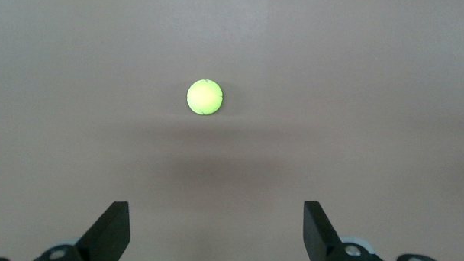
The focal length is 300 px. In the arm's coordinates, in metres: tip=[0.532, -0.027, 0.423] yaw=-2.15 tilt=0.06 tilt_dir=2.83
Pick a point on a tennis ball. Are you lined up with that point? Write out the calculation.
Tennis ball: pixel (205, 95)
Going straight down, the gripper lands at: (227, 93)
Gap right in the picture ≈ -0.039 m
Gap up in the picture ≈ 0.006 m
Picture right, in the arm's axes = (cos(yaw), sin(yaw)) = (cos(-2.15), sin(-2.15)) = (-0.547, -0.837)
Picture up, in the arm's axes = (-sin(yaw), cos(yaw)) = (0.837, -0.547)
Move = gap right · picture right + gap up · picture up = -0.039 · (-0.547, -0.837) + 0.006 · (0.837, -0.547) = (0.026, 0.029) m
Target = tip + move = (0.532, -0.027) + (0.026, 0.029) = (0.558, 0.002) m
Length of the move = √(0.026² + 0.029²) = 0.039 m
Lined up (within 0.02 m)? 0.039 ≥ 0.02, so no
